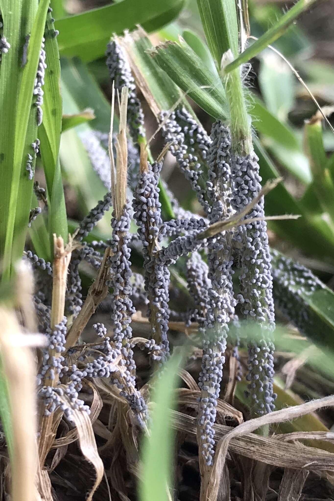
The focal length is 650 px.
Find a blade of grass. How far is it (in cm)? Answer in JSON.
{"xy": [53, 139], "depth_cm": 6.3}
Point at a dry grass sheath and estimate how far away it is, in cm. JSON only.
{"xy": [56, 319], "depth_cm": 5.8}
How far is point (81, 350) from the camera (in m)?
0.061
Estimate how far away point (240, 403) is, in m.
0.073
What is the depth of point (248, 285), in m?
0.062
